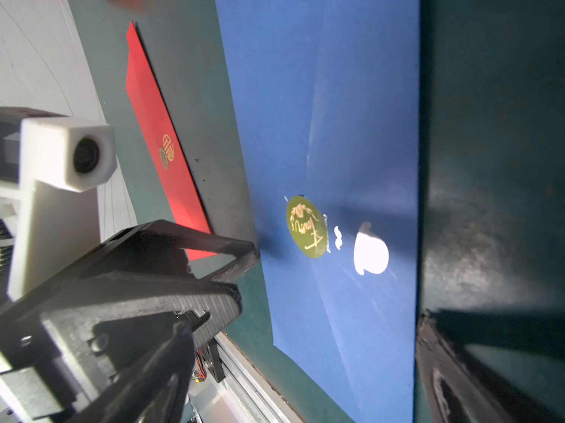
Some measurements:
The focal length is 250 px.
Does the end effector need a leftward or rightward shift to align with the red envelope at column 142, row 88?
left
Please report the up or down distance, in the wrist camera image, between the gripper's pointing line and the blue envelope at column 320, row 38. I need it in m.
up 0.095
gripper pushed 0.1 metres where it points... still short of the blue envelope at column 320, row 38?
Nope.
fingers -> the green seal at column 305, row 221: lateral, vertical, depth, in m?
right 0.002 / up 0.020 / forward 0.047
depth of the red envelope at column 142, row 88
I need it in m. Digits only.
0.265
Gripper vs the red envelope at column 142, row 88 in the camera picture: move up or move down to point straight at it?
up
